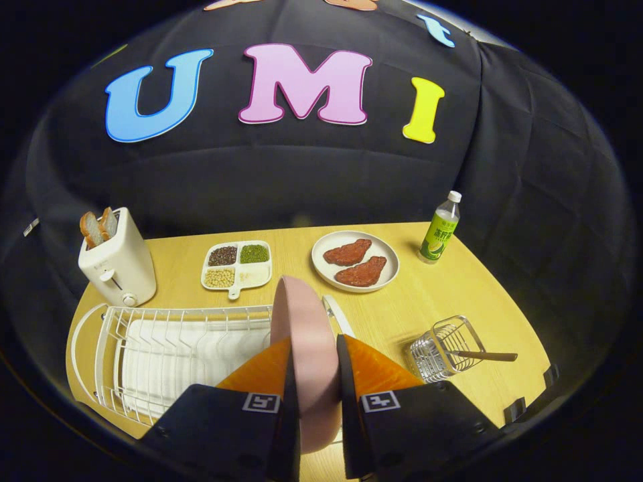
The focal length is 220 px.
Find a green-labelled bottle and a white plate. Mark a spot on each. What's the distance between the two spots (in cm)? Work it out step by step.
Green-labelled bottle: pixel (441, 231), depth ≈ 45.3 cm
White plate: pixel (355, 261), depth ≈ 48.4 cm
Difference in the image plane ≈ 21.3 cm
Depth difference = 48.4 - 45.3 = 3.1 cm
Distance = √(difference in the image plane² + depth difference²) = √(21.3² + 3.1²) = 21.5 cm
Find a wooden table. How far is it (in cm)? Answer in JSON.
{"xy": [422, 301], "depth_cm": 41.9}
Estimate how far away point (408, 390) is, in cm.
6.6
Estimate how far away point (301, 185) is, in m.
0.582
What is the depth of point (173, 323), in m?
0.300
